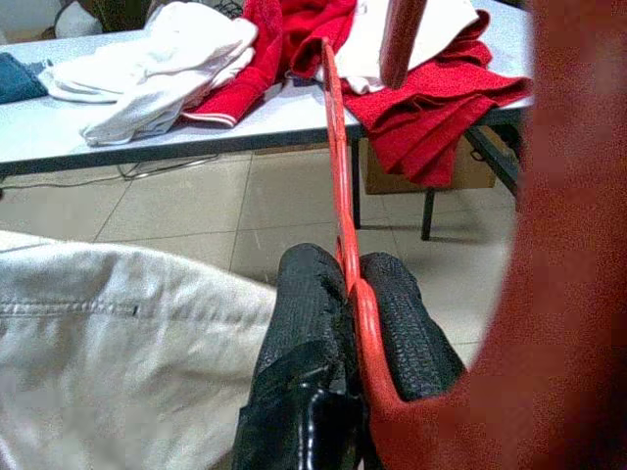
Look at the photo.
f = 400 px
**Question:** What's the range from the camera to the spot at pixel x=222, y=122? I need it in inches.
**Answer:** 16.1 in

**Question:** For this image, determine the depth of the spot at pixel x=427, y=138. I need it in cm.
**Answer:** 36.7 cm

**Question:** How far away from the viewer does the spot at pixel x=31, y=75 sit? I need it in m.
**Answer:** 0.562 m

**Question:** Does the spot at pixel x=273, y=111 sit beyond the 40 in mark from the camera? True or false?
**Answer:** false

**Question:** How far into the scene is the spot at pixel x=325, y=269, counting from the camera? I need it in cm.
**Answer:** 7.8 cm

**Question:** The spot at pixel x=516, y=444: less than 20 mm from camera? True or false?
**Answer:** false

